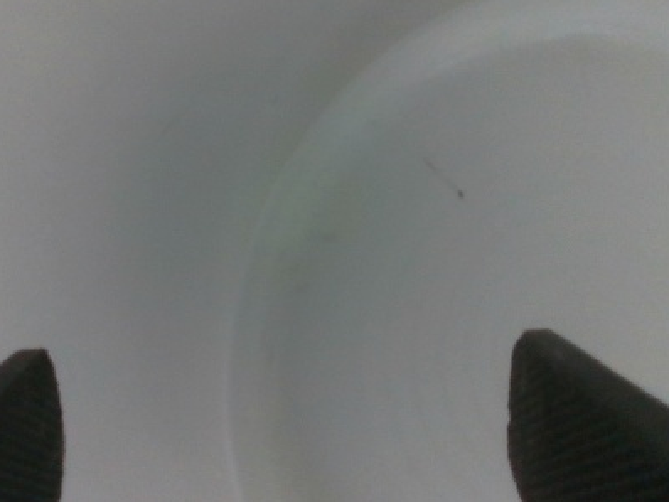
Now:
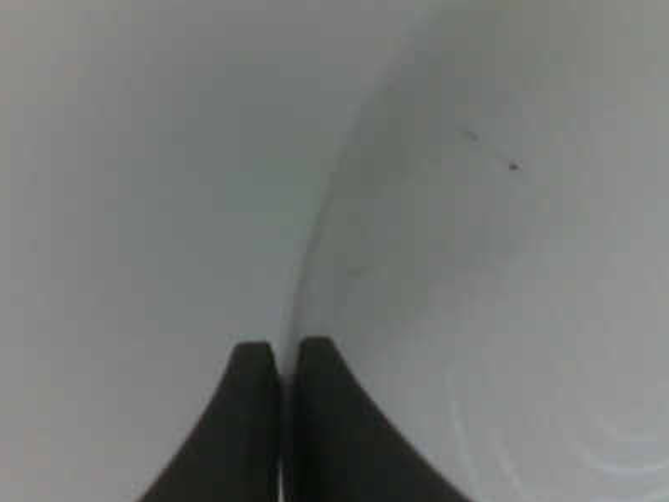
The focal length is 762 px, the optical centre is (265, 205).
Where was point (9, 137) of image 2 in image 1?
[532, 101]
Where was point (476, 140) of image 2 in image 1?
moved
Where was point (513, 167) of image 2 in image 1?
moved
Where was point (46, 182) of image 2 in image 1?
[561, 164]
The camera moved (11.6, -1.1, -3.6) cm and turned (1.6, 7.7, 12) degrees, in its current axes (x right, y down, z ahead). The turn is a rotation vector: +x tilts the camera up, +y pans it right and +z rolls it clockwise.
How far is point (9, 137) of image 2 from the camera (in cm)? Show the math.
Same point in image 1: (532, 101)
Lens distortion: small
With the camera's turn undone = (532, 101) rotated by (-1.6, -7.7, -12) degrees = (398, 85)
Parallax in x = 398 - 9 = 389 px
Pixels from centre = 398 - 265 = 133 px
Depth = (focal length * move right - pixels from centre * move ahead) / parallax = (762 * 11.6 - 133 * (-3.6)) / 389 = (8839.2 - (-478.8)) / 389 = 9318 / 389 = 24.0 cm
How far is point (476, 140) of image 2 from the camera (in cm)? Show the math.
Same point in image 1: it moved, so can't triangulate
Estimated depth ≈ 13.8 cm
